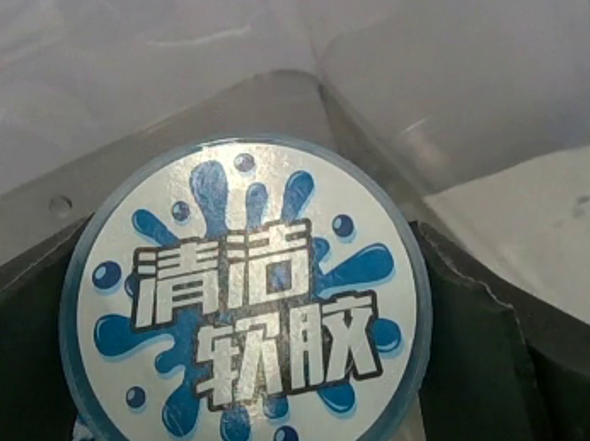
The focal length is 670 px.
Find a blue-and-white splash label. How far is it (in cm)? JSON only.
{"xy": [246, 315], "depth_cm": 10.8}
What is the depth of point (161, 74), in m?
0.391
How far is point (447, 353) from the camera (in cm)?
10.6
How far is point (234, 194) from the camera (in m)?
0.117
